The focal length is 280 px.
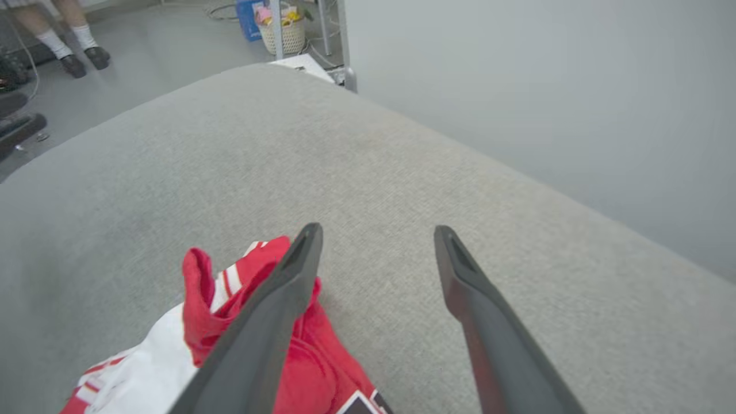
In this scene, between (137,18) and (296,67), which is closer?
(296,67)

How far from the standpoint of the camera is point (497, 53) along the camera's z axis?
45.0 centimetres

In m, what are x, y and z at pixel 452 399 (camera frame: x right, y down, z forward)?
(0.056, 0.124, 0.177)

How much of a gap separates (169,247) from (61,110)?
1.914m

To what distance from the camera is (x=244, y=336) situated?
6.1 centimetres

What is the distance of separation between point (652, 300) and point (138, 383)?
0.392 metres

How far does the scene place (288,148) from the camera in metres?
0.350

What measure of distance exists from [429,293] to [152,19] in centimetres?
339.6

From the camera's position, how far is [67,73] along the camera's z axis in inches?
68.92

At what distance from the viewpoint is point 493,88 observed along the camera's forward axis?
490 mm

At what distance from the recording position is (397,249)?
0.820ft

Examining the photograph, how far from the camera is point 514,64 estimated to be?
440mm

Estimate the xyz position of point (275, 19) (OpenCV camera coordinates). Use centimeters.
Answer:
(-36.2, -74.5, 111.7)

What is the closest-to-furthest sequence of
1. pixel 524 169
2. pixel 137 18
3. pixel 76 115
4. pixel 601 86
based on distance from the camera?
pixel 601 86 → pixel 524 169 → pixel 76 115 → pixel 137 18

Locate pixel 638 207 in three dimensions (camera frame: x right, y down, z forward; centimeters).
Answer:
(41.0, 0.2, 41.0)

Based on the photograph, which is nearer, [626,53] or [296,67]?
[626,53]

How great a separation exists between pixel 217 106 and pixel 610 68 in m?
0.551

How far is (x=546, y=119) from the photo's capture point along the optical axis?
0.448m

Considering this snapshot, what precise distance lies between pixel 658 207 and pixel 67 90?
2.585 metres

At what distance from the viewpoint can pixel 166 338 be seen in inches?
7.71

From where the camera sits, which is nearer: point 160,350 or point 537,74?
point 160,350

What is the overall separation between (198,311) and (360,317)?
0.361 feet

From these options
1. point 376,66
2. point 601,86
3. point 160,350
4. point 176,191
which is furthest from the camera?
point 376,66
